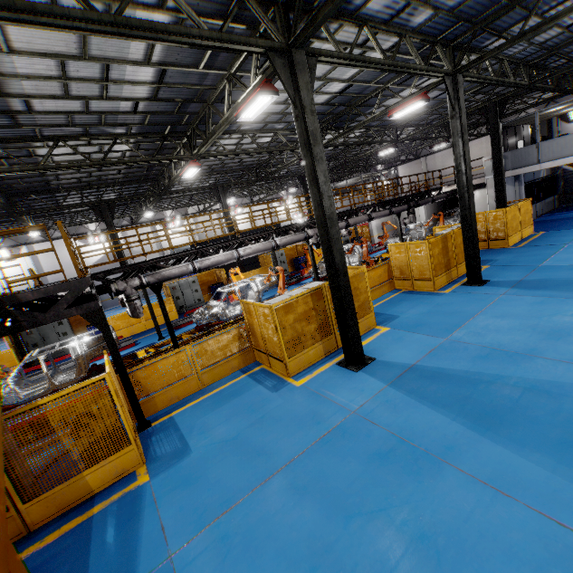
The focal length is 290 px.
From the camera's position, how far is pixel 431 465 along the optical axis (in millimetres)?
4711

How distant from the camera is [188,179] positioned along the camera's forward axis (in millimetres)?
21970

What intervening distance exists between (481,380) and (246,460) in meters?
5.31

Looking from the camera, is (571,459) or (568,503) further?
(571,459)

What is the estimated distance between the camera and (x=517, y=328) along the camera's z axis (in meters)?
8.11

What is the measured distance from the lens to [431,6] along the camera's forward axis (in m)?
8.12

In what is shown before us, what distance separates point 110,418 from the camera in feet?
19.6

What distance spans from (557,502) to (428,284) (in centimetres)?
981

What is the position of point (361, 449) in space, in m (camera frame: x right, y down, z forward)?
(1.39, 3.01, 5.35)

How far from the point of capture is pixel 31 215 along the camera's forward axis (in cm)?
2105

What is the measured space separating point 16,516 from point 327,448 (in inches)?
225

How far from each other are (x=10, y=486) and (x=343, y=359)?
760cm

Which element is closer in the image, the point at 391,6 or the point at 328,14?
the point at 328,14

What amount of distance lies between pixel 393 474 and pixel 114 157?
53.2ft

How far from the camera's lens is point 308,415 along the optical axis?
21.7 ft

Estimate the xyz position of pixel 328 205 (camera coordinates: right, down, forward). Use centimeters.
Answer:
(105, -205, 730)

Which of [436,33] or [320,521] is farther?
[436,33]

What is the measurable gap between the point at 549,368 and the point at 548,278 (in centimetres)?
674

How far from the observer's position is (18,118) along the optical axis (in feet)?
28.6

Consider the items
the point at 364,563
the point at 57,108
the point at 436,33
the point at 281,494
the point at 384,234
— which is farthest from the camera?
the point at 384,234

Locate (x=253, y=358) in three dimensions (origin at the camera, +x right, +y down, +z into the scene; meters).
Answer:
(-1.13, 2.48, 10.04)

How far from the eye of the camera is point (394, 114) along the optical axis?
41.2 ft

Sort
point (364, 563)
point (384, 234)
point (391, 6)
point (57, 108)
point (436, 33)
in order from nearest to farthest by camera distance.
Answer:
1. point (364, 563)
2. point (391, 6)
3. point (57, 108)
4. point (436, 33)
5. point (384, 234)
